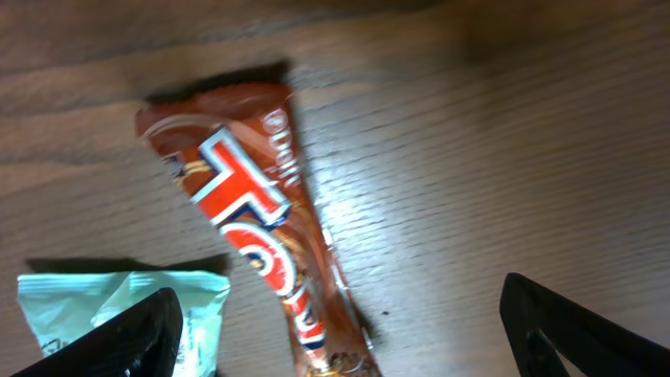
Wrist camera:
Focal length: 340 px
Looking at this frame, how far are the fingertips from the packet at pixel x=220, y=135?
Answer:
62 millimeters
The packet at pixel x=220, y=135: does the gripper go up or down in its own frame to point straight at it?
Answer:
up
